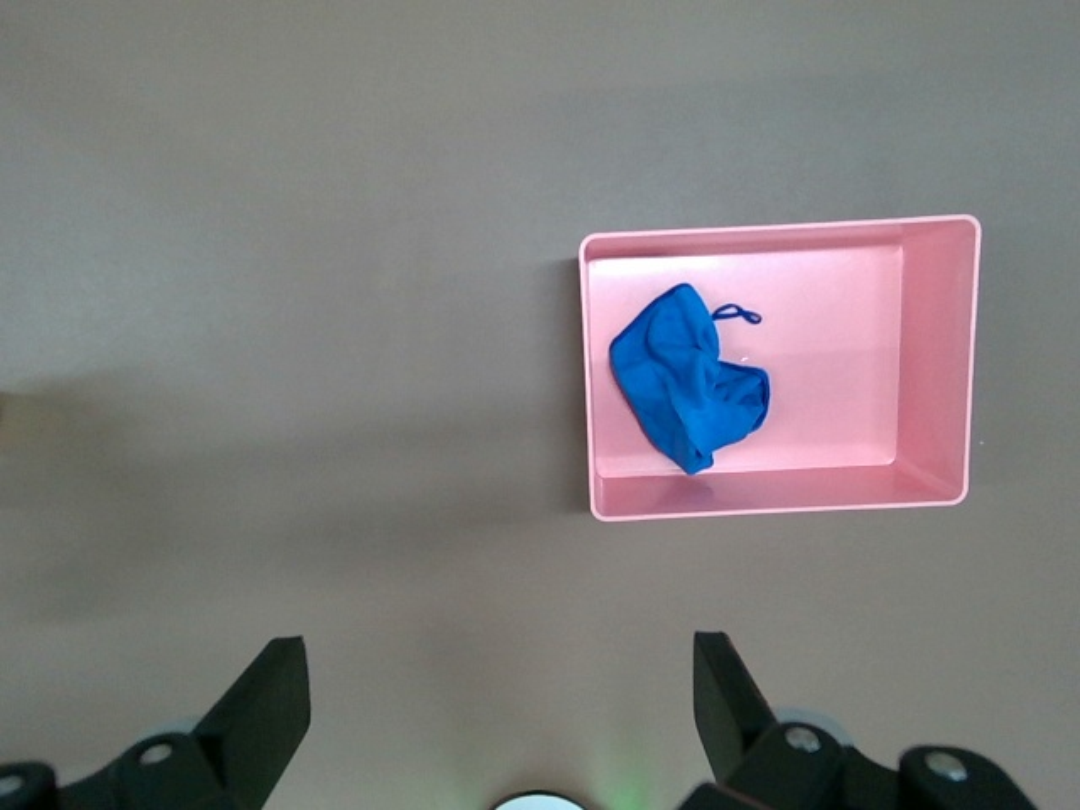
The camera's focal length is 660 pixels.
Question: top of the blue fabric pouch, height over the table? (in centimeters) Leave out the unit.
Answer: 7.7

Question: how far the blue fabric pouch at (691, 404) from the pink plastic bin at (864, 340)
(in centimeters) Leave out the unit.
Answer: 20.0

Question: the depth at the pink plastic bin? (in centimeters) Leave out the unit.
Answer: 62.9

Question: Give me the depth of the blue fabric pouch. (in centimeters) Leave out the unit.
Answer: 57.3

